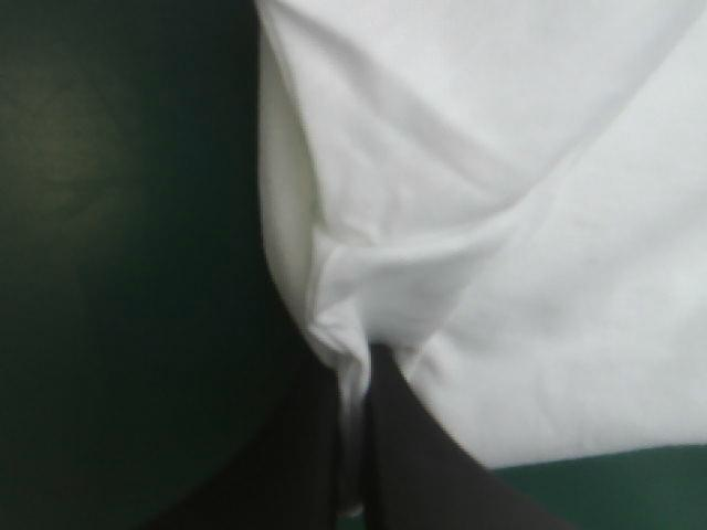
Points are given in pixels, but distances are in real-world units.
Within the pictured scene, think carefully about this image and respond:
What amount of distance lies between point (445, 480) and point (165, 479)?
3.04 inches

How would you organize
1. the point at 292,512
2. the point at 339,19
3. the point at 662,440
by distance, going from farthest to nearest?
the point at 662,440 → the point at 339,19 → the point at 292,512

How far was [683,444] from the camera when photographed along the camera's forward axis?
13.3 cm

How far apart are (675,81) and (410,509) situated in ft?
0.32

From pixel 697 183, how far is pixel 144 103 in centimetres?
10.9

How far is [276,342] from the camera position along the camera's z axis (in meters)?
0.11

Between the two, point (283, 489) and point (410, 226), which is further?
point (410, 226)

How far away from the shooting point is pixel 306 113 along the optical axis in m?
0.10

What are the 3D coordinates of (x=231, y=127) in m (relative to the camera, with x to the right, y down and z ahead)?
(-0.021, -0.020, 0.100)

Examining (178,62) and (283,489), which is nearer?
(283,489)

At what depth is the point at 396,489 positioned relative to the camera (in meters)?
0.07

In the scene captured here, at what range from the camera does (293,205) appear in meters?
0.10

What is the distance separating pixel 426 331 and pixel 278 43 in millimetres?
64

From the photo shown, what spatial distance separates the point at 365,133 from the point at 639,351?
0.259 feet

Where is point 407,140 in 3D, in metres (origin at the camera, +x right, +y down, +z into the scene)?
(0.011, -0.018, 0.101)

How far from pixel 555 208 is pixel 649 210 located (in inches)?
0.78

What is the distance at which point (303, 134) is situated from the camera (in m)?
0.10

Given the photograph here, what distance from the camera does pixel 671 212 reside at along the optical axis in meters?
0.12

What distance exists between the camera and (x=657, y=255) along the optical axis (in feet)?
0.39

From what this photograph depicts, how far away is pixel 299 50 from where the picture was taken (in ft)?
0.31

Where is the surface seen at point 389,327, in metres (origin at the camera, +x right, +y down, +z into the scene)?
(0.008, 0.018, 0.112)

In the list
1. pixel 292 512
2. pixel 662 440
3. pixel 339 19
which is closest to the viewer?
pixel 292 512

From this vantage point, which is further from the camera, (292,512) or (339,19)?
(339,19)
